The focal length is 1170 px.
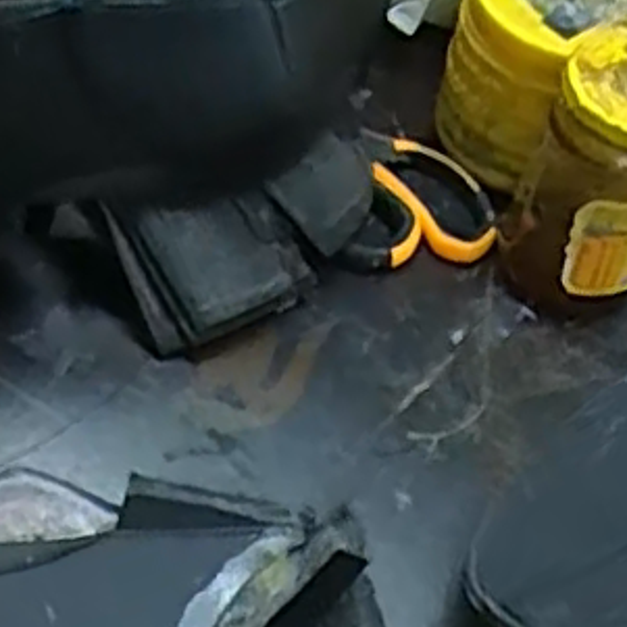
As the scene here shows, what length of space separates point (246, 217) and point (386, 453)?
0.113 m

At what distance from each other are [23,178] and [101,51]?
6.0 cm

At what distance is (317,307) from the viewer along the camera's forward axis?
1.628ft

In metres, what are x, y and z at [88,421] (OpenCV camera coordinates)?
(-0.088, 0.042, 0.454)

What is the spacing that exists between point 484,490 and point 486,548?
1.57 inches

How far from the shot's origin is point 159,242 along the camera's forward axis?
470 millimetres

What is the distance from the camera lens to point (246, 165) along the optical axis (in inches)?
18.56

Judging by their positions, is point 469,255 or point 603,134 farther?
point 469,255

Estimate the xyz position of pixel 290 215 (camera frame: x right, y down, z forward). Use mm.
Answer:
(-10, -42, 500)

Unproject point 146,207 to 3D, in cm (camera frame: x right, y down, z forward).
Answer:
(-6.7, -4.3, 46.7)

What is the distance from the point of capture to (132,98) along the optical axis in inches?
17.23

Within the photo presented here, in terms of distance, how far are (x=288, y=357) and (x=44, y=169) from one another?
123mm

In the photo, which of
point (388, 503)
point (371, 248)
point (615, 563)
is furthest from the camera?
point (371, 248)

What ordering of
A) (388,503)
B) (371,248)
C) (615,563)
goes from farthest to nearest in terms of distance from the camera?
1. (371,248)
2. (388,503)
3. (615,563)

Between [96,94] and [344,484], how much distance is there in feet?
0.568

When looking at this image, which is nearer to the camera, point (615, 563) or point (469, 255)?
point (615, 563)

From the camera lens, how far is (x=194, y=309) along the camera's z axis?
1.524 ft

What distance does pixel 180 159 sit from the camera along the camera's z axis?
45.9 cm

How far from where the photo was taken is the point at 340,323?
497 millimetres

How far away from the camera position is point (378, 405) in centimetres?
46.7

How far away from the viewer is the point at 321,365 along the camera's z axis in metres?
0.483
